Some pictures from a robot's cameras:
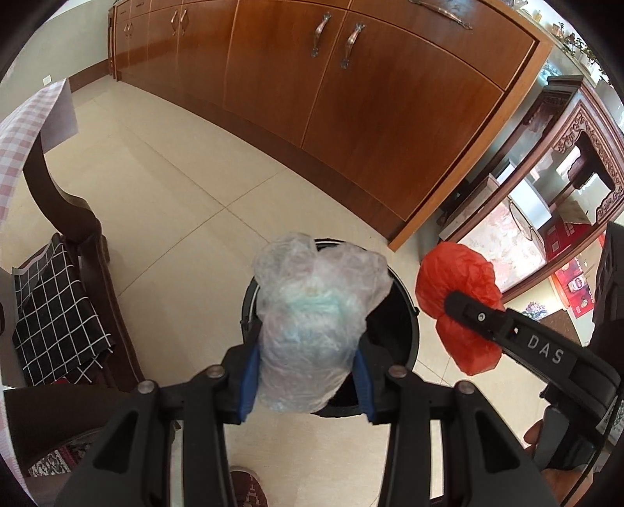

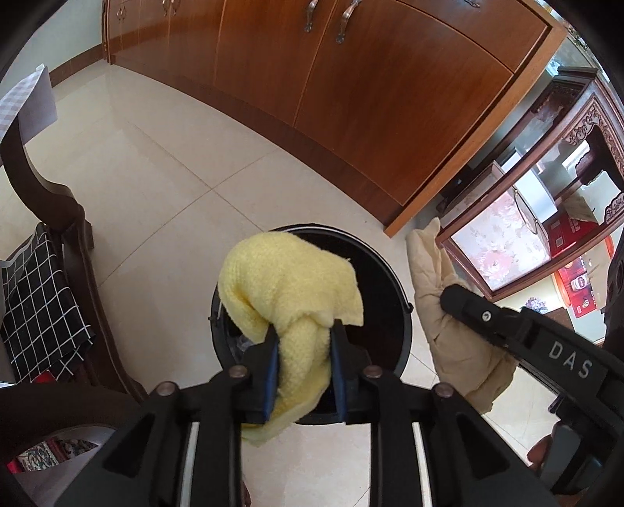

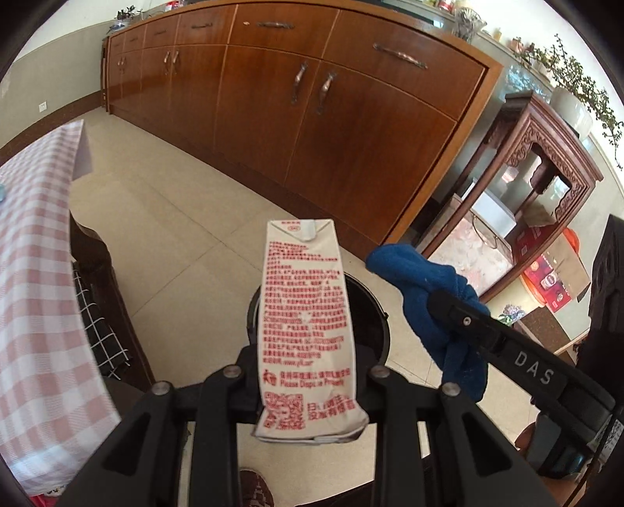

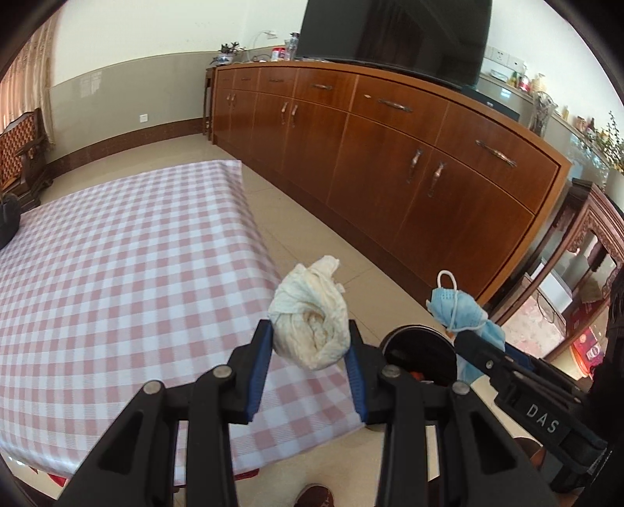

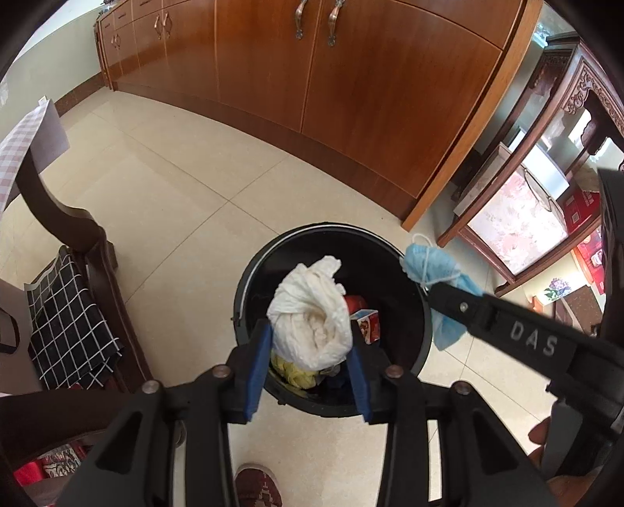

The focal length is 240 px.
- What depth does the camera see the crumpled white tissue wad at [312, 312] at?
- 112mm
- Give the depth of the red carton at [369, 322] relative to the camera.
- 361mm
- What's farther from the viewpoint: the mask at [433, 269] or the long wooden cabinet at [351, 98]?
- the long wooden cabinet
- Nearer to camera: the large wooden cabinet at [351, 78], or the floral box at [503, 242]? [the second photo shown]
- the large wooden cabinet
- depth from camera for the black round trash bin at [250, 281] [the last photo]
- 264mm
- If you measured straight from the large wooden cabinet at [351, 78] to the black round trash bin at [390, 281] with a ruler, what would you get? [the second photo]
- 452mm
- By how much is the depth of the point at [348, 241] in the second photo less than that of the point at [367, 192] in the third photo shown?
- 338mm
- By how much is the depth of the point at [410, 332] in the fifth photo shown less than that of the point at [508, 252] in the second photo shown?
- 178mm
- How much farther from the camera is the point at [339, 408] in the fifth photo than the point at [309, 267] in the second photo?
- 107mm
